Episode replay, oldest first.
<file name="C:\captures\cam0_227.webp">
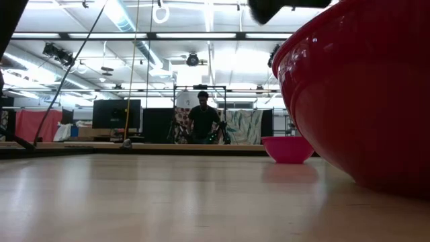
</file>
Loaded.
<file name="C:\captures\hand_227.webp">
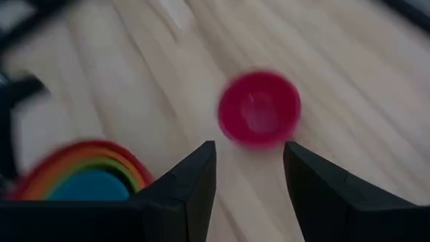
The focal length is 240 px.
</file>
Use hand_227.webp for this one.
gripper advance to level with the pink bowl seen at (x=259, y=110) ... 10 in
